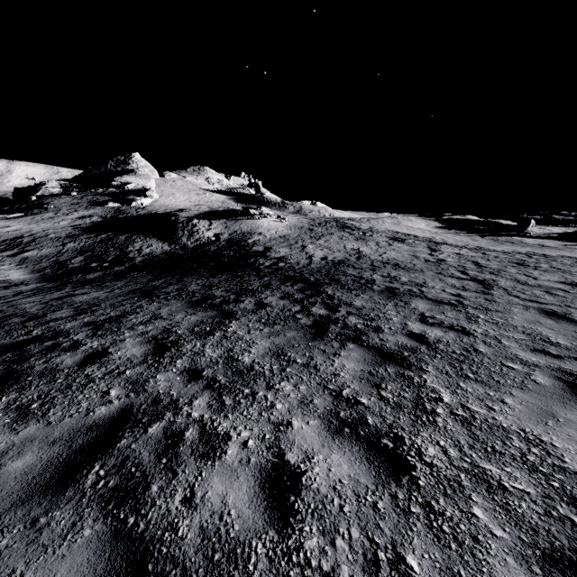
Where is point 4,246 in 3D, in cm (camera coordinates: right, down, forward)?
(-2402, -355, 2444)

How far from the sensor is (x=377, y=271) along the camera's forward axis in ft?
42.1

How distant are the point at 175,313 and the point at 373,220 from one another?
139 ft

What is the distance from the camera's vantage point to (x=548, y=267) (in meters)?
14.1

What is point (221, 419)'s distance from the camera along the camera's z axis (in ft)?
10.6

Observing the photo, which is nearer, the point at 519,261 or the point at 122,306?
the point at 122,306

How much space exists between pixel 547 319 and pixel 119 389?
344 inches

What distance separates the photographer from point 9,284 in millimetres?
14719

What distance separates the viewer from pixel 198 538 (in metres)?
2.01

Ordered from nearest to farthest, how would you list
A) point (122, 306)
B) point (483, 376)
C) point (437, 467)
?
point (437, 467)
point (483, 376)
point (122, 306)

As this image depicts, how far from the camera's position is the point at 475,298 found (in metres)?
8.36

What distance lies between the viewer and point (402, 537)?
2.02 meters

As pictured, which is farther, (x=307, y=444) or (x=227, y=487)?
(x=307, y=444)

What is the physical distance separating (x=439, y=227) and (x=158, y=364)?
54.1m

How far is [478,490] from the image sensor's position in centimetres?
239

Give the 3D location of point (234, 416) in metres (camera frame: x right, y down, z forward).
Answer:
(-0.61, 1.46, 3.29)

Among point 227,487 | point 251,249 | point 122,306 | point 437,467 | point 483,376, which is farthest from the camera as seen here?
point 251,249

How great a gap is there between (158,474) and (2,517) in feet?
3.54

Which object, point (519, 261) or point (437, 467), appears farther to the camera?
point (519, 261)

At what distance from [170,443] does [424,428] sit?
265cm

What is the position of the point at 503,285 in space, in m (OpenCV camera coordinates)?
(7.55, -0.11, 10.13)

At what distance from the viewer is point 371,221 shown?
144 ft

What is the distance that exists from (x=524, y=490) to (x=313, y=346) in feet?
10.7
